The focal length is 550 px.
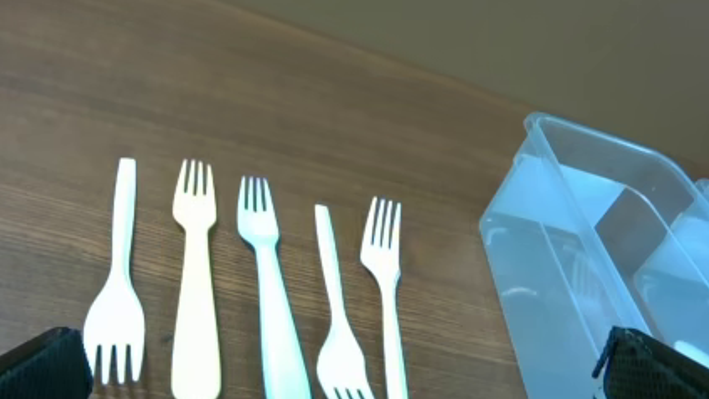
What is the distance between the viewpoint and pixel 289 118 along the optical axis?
17.54 inches

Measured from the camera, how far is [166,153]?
1.189 feet

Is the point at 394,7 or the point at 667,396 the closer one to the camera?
the point at 667,396

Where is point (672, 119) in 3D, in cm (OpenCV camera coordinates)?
(39.3, -9.8, 66.5)

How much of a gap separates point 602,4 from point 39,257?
0.568m

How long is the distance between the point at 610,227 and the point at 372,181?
195 mm

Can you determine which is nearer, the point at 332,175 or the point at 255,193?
the point at 255,193

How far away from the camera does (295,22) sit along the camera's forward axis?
581 millimetres

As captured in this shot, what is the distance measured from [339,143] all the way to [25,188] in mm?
227

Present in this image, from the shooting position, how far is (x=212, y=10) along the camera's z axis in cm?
54.0

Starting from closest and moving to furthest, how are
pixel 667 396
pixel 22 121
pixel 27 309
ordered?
pixel 667 396 → pixel 27 309 → pixel 22 121

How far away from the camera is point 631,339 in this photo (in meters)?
0.090

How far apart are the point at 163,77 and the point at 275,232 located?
175mm

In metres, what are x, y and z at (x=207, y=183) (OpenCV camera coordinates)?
(-0.096, -0.011, 0.354)

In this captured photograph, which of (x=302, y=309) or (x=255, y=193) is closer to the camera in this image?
(x=302, y=309)

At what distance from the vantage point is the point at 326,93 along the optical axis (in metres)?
0.498

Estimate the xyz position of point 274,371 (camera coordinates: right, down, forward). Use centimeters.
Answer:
(-3.9, 8.3, 27.1)

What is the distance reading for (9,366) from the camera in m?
0.078

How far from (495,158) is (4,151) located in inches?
15.73

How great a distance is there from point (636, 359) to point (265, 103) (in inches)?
15.58

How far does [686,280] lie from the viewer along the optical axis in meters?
0.383

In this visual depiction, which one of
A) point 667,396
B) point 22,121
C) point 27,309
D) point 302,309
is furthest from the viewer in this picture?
point 22,121

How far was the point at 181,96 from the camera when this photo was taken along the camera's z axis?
1.367 ft
